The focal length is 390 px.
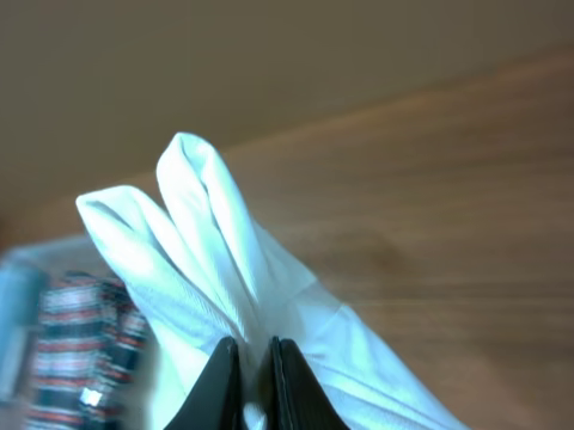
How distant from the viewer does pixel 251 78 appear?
43.7 cm

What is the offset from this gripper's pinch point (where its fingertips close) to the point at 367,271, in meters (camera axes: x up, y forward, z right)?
(-0.022, 0.294, 0.085)

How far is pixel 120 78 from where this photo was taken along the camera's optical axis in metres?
0.434

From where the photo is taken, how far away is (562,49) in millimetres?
382

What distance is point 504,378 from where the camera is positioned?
12.24 inches

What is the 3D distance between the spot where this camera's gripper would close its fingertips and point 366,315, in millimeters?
298

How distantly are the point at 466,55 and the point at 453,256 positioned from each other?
0.211 meters

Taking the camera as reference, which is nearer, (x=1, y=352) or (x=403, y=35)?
(x=403, y=35)

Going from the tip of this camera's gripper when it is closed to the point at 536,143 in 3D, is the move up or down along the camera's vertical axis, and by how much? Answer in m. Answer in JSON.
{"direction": "up", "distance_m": 0.099}

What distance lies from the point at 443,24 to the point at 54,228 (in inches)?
26.69

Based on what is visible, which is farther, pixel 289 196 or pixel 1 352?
pixel 1 352

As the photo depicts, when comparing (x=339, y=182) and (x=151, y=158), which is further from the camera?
(x=151, y=158)

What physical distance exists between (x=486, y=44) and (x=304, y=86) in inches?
7.39

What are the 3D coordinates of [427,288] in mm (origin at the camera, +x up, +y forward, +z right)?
(-67, 359, 127)

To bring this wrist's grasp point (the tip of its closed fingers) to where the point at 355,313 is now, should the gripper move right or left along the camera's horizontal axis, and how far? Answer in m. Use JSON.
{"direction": "right", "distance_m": 0.072}

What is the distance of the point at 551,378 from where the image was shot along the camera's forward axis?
0.298 metres

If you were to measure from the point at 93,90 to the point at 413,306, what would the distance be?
430 millimetres

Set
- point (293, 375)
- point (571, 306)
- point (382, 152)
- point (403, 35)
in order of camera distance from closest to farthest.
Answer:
point (293, 375) → point (571, 306) → point (403, 35) → point (382, 152)

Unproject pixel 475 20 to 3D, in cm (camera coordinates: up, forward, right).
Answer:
(18.0, 36.7, 17.4)

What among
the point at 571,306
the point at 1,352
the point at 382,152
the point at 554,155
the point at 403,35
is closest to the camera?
the point at 571,306

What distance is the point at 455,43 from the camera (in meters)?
0.393

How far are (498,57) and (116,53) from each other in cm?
39.7

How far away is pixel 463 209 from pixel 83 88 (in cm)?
44.3

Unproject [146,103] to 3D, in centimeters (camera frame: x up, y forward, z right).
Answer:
(14.1, 47.8, -17.8)

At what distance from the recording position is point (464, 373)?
1.060 feet

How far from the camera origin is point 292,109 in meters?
0.487

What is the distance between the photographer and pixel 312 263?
42.0 cm
